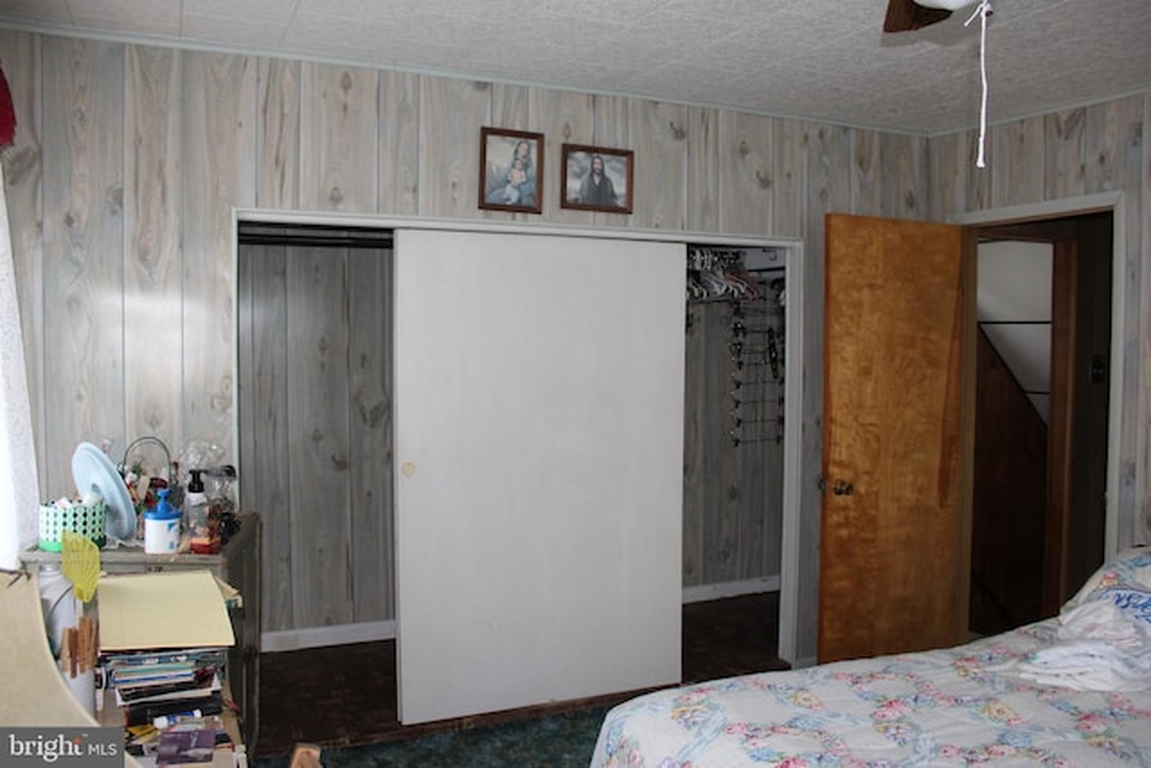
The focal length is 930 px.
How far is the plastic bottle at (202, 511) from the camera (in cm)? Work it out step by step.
Edges: (198, 469), (206, 554)
Physical span ≈ 25.9 cm
Apparent span = √((206 - 198)² + (554 - 469)²) = 85 px
Depth = focal length × physical span / apparent span = 930 × 25.9 / 85 = 283.4 cm
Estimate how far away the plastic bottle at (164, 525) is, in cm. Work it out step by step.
Edges: (163, 489), (162, 554)
Physical span ≈ 19.0 cm
Apparent span = √((163 - 162)² + (554 - 489)²) = 65 px
Depth = focal length × physical span / apparent span = 930 × 19.0 / 65 = 271.8 cm
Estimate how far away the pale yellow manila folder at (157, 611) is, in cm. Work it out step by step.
Edges: (97, 615), (228, 610)
Physical span ≈ 21.6 cm
Apparent span = √((228 - 97)² + (615 - 610)²) = 131 px
Depth = focal length × physical span / apparent span = 930 × 21.6 / 131 = 153.3 cm
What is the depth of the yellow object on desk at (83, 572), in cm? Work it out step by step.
Edges: (80, 534), (80, 601)
Physical span ≈ 10.7 cm
Apparent span = 601 - 534 = 67 px
Depth = focal length × physical span / apparent span = 930 × 10.7 / 67 = 148.5 cm
